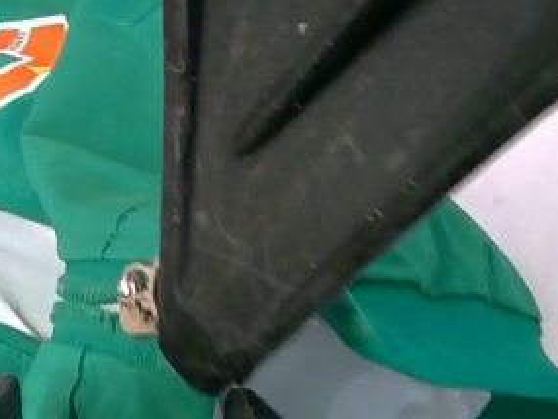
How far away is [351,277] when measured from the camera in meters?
0.109

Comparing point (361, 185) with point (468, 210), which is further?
point (468, 210)

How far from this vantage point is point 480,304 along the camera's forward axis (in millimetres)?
288

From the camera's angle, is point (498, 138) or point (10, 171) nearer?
point (498, 138)

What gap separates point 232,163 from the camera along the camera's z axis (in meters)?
0.110

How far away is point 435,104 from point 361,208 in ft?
0.051

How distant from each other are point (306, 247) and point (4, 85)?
0.941ft

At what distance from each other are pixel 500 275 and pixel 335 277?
0.208 m

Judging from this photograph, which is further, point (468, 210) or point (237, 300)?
point (468, 210)

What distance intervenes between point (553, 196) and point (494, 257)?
0.091 metres

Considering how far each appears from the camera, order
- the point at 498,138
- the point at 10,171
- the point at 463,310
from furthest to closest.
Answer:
the point at 10,171, the point at 463,310, the point at 498,138

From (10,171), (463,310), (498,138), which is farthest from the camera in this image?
(10,171)

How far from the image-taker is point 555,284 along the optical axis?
1.195ft

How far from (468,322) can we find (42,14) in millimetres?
263

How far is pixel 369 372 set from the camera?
0.344 meters

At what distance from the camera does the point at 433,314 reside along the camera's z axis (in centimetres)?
27.8

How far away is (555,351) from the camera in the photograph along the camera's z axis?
0.351m

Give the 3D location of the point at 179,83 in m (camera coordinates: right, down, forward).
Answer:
(-0.014, -0.017, 0.109)

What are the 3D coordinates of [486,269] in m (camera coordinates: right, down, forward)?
(0.075, 0.023, 0.298)

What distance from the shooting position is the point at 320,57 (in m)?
0.103

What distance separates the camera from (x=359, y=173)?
10.4cm

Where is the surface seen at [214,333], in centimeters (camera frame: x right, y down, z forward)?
(-0.9, 1.8, 11.2)

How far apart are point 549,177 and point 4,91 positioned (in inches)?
10.09
